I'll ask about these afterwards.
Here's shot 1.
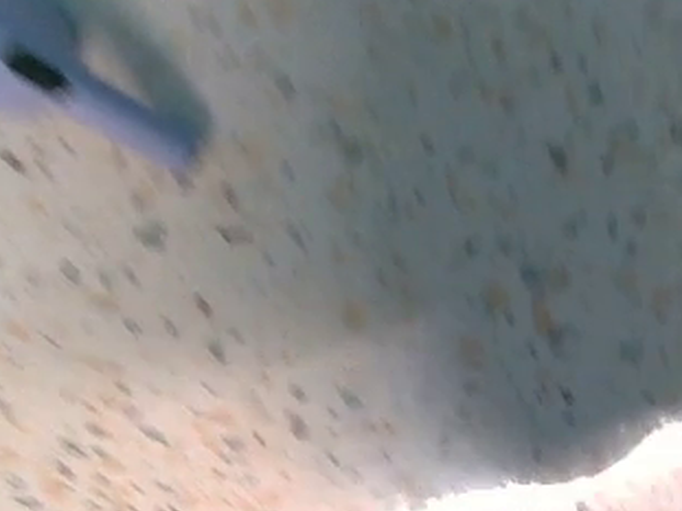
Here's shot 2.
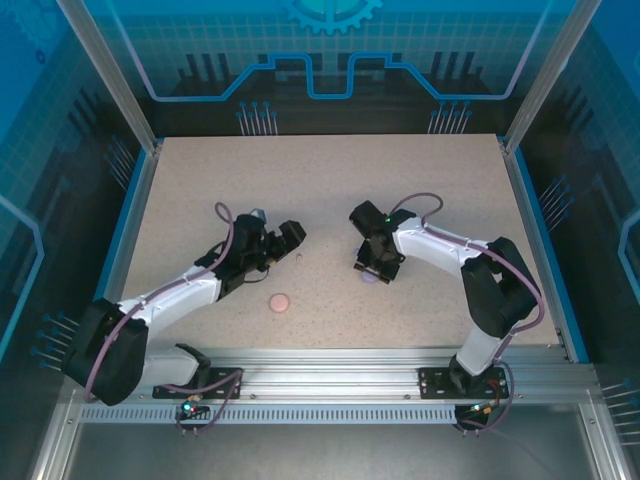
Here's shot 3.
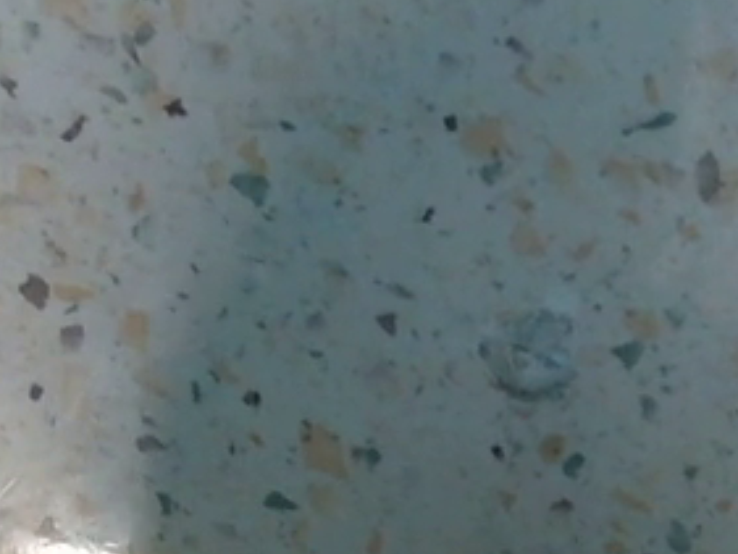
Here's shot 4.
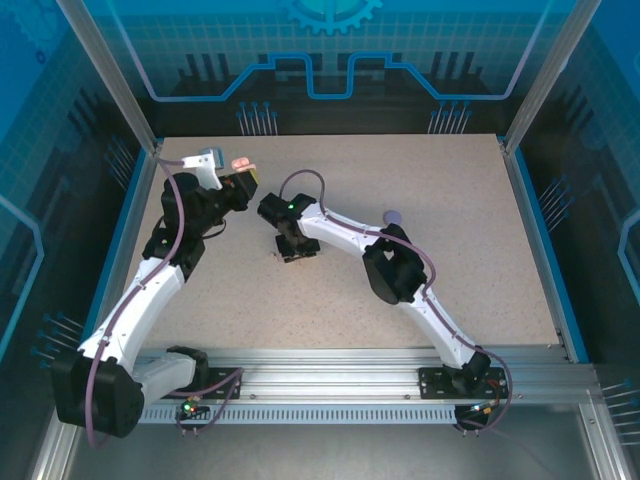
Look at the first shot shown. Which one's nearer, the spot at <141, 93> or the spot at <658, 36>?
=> the spot at <658, 36>
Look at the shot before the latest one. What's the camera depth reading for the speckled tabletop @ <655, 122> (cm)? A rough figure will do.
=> ~8cm
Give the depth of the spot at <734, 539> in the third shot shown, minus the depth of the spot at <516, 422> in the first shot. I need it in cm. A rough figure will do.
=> -4cm
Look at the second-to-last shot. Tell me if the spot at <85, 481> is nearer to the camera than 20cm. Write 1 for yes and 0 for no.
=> 1
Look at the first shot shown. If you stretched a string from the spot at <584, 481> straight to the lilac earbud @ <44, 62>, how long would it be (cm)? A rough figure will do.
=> ~9cm
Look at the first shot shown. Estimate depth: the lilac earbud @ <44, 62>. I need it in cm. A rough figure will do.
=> ~11cm
